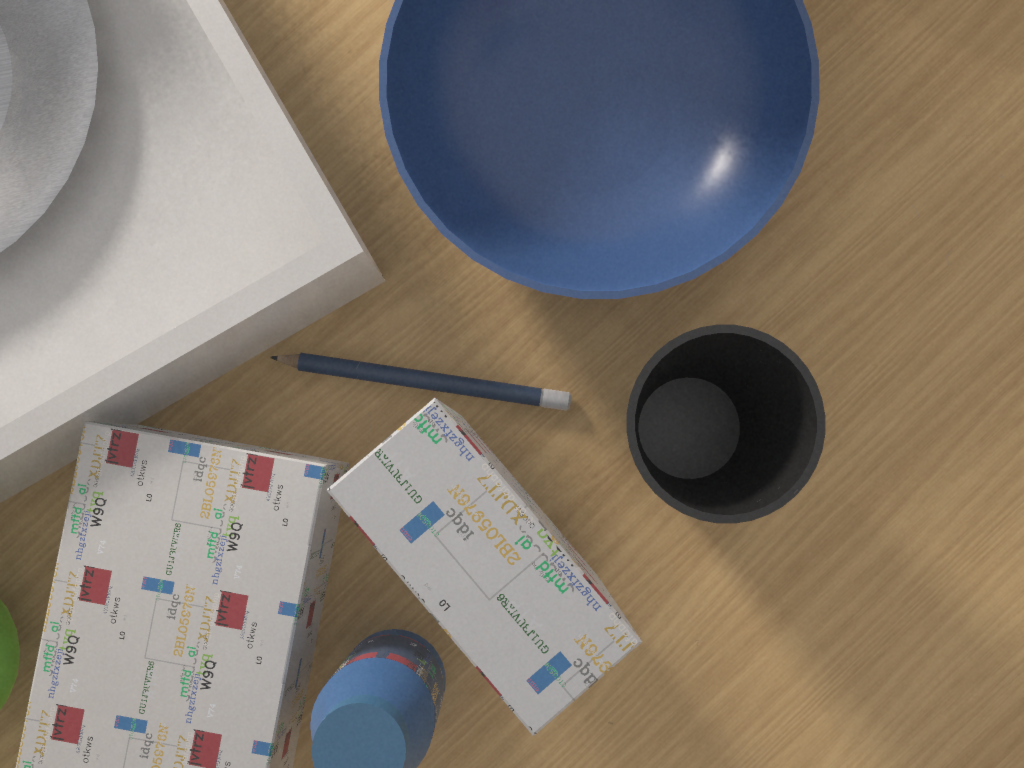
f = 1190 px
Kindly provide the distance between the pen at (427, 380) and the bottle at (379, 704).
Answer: 0.151 metres
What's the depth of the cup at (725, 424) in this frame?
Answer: 0.493 metres
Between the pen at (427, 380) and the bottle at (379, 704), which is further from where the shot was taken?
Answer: The pen
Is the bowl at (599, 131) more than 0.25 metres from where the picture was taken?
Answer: Yep
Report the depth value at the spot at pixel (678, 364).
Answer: 0.456 metres
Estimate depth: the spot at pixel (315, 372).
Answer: 0.493 metres
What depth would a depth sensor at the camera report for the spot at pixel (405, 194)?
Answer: 0.502 metres
